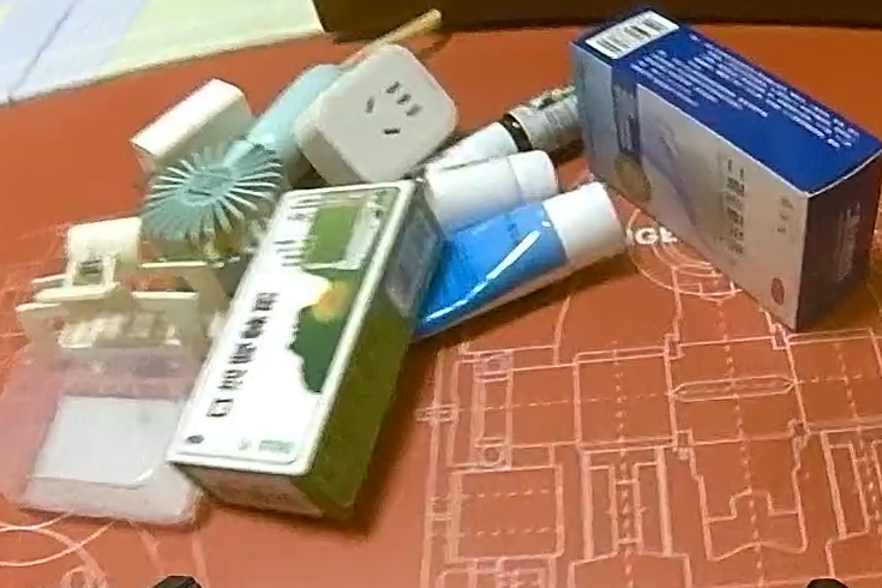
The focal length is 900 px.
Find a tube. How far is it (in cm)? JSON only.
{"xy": [513, 253], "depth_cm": 30.8}
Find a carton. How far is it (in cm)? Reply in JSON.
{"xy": [293, 394], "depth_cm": 26.7}
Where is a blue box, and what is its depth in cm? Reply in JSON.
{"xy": [753, 172], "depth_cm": 26.2}
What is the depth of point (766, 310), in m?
0.303
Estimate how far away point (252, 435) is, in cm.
26.3
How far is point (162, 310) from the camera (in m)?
0.316
